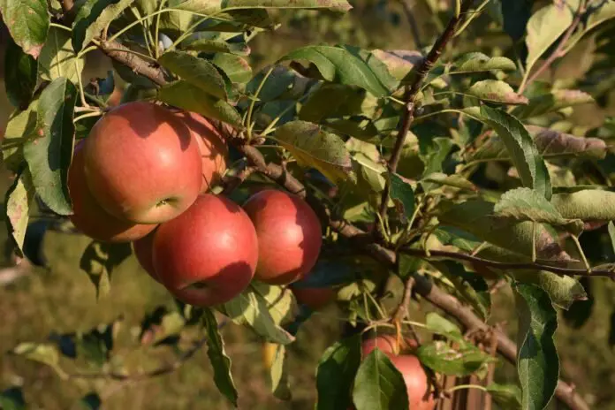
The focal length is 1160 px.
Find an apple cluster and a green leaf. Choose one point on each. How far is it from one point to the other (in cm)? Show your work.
Apple cluster: pixel (181, 207), depth: about 80.1 cm
Green leaf: pixel (54, 144), depth: about 73.9 cm
Offset across the image: about 8.4 cm
Depth offset = 80.1 - 73.9 = 6.2 cm
Straight-line distance = sqrt(offset across the image^2 + depth offset^2) = sqrt(8.4^2 + 6.2^2) = 10.4 cm
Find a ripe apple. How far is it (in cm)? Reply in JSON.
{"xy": [142, 163], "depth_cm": 76.4}
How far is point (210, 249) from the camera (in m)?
0.821
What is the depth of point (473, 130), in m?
1.002
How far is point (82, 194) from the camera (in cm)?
80.0
